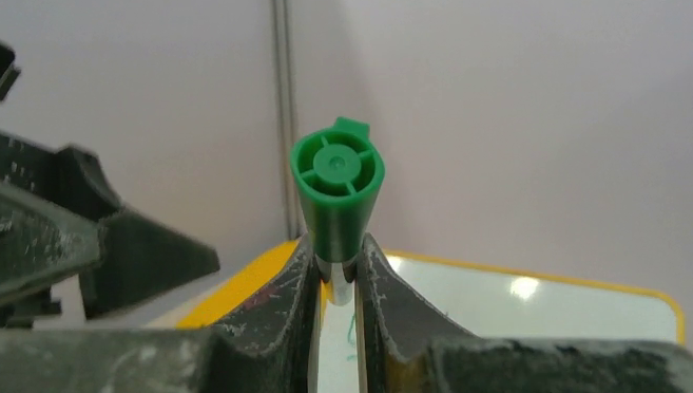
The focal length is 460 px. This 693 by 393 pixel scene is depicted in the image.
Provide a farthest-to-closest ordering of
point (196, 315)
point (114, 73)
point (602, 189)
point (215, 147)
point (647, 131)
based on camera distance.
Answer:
point (215, 147) > point (196, 315) > point (114, 73) > point (602, 189) > point (647, 131)

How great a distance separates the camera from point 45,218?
155mm

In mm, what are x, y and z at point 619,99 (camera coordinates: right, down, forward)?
(369, -130, 601)

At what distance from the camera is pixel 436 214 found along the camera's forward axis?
33.29 inches

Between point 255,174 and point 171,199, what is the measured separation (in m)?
0.199

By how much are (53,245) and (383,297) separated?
12.2cm

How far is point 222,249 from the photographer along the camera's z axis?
946 millimetres

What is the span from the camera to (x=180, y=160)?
2.695 ft

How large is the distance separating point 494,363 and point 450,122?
0.764 m

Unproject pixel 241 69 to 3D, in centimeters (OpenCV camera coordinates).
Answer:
(-20.4, -24.6, 87.8)

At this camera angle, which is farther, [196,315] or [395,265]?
[196,315]

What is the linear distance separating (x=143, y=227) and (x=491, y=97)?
60.5 cm

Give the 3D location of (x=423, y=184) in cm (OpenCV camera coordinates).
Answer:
(14.2, -2.3, 84.0)

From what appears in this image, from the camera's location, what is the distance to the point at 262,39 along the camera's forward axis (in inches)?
35.48

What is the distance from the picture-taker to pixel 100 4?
2.150 ft

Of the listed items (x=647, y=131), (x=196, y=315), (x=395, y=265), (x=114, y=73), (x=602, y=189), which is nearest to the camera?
(x=395, y=265)

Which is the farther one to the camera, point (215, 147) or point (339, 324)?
point (215, 147)

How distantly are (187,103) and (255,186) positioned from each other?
244 mm

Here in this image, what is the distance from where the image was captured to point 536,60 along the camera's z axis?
0.651 meters

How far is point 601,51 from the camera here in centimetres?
59.5

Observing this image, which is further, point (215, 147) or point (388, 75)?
point (215, 147)

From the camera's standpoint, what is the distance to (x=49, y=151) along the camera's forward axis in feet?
0.848
